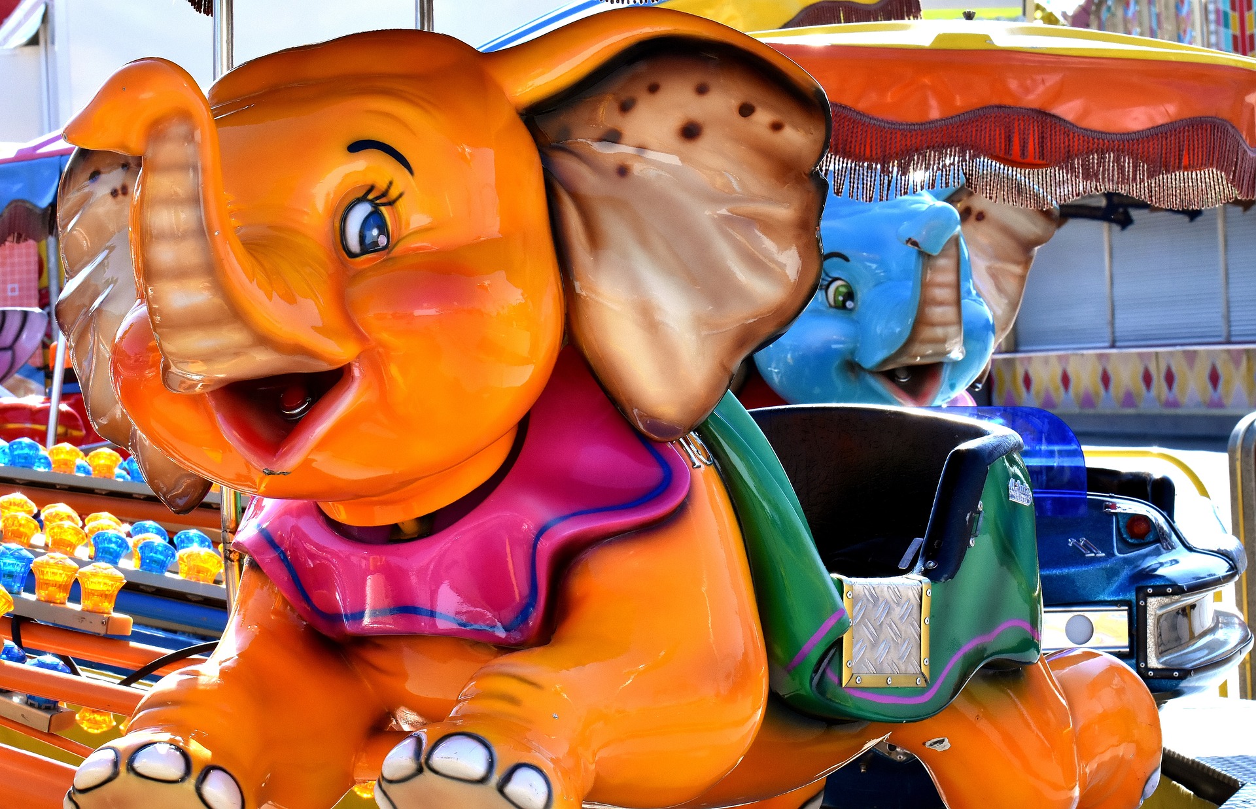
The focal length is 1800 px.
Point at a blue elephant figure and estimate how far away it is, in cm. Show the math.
Position in the image: (908, 299)
Edge pixels: (775, 392), (1054, 211)
Span in the image = √((1054 − 775)² + (392 − 211)²) = 333 px
True span ≈ 75.0 cm
Distance = focal length × true span / span in the image = 1800 × 75.0 / 333 = 405.4 cm
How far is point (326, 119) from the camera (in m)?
1.744
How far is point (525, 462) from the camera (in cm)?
187.4
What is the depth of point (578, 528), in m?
1.816
